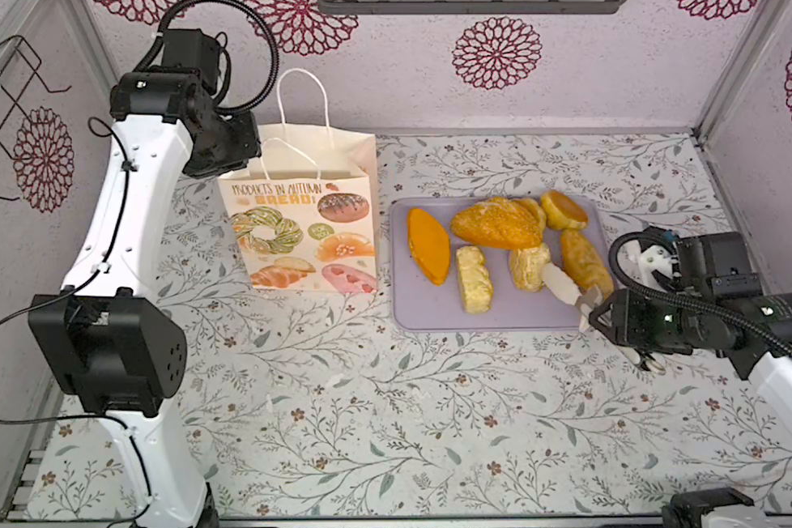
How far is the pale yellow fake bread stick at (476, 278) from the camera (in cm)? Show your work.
Edge pixels: (471, 244), (480, 313)
Real size ≈ 11.2 cm
Apparent size = √((480 − 471)² + (313 − 244)²) = 70 px
Focal length ≈ 600 px
Distance from the camera = focal length × real size / apparent size = 600 × 11.2 / 70 = 96.0 cm
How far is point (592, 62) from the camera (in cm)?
116.6
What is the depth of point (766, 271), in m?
1.09
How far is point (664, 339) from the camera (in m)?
0.67
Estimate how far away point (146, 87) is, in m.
0.58
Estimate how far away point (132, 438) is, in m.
0.56
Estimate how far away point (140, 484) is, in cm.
59.6
